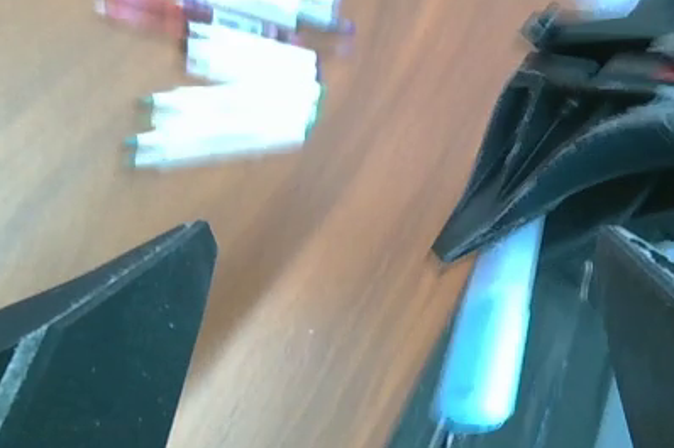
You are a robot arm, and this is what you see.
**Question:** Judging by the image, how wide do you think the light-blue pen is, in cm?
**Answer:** approximately 2.4 cm

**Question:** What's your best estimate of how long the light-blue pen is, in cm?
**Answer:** approximately 6.6 cm

